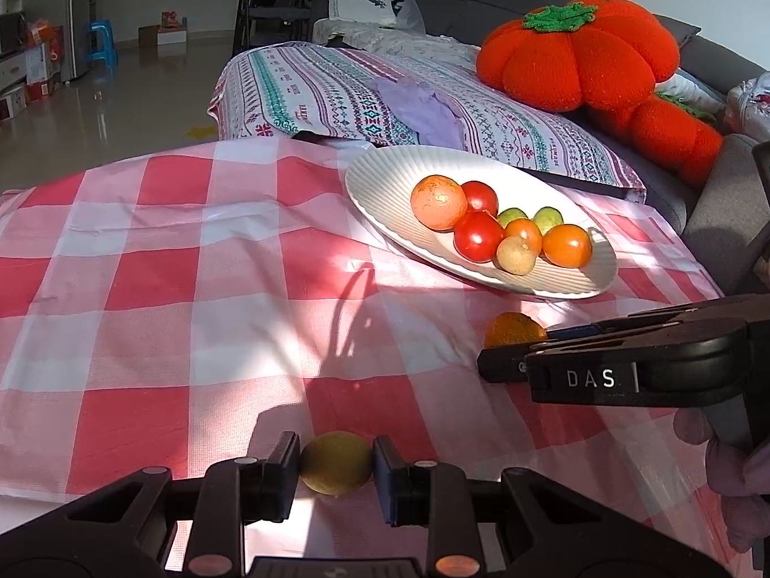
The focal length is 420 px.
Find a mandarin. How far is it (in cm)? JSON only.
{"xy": [513, 329], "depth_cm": 20.1}
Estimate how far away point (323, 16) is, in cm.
180.0
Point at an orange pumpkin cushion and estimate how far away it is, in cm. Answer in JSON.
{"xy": [578, 52], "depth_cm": 41.4}
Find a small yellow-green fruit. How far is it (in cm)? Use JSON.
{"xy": [336, 462], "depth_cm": 14.2}
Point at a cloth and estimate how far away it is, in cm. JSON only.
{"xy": [122, 300], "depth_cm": 22.1}
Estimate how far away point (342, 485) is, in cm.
14.2
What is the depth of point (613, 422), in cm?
20.3
